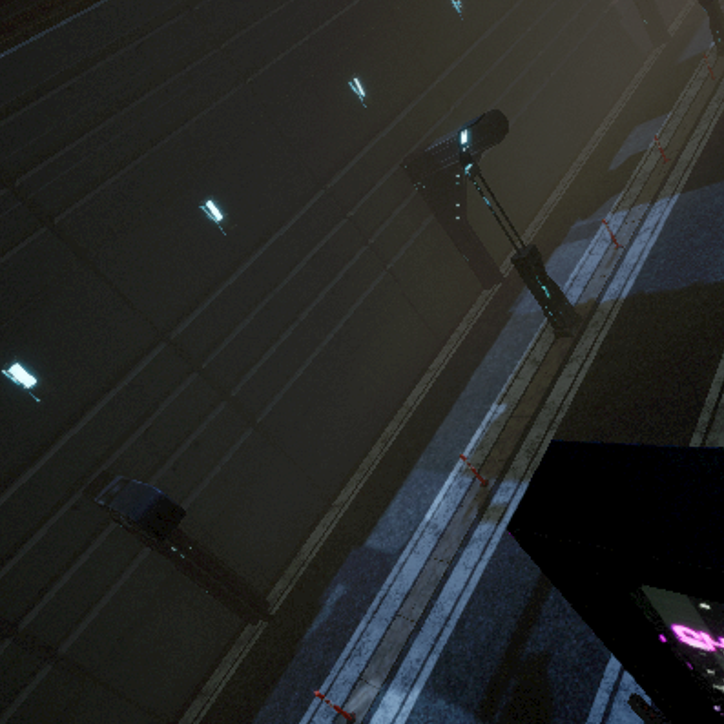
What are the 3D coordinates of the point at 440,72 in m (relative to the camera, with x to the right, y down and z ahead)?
(2.66, -9.64, 19.30)

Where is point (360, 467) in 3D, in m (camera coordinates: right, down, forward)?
(0.00, 2.87, 15.89)

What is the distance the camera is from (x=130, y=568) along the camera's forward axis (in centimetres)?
1254

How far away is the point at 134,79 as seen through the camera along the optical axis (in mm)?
13187

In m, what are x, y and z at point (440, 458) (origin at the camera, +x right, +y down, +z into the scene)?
(1.91, 2.31, 13.84)

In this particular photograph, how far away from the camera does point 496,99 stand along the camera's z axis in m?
20.4

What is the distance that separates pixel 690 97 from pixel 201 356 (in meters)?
19.3

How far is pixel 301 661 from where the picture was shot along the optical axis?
1179 centimetres

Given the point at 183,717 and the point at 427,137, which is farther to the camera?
the point at 427,137

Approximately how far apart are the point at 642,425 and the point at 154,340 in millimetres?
10311

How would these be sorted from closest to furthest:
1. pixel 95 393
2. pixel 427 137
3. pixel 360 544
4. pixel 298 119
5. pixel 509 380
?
pixel 95 393 → pixel 360 544 → pixel 509 380 → pixel 298 119 → pixel 427 137

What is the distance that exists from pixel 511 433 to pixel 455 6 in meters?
15.2

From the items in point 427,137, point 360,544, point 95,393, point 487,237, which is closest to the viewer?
point 95,393

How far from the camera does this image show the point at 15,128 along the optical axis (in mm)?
11844

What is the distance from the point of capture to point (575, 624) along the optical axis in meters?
8.53

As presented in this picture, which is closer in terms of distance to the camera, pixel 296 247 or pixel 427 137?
pixel 296 247

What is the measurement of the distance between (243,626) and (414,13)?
60.5ft

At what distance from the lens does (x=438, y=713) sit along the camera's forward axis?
352 inches

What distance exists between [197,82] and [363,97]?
5.02 metres

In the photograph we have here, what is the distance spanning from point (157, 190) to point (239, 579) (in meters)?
8.93

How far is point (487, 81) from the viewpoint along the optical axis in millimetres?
20003

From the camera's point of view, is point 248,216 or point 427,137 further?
point 427,137

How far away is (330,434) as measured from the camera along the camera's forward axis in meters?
15.7
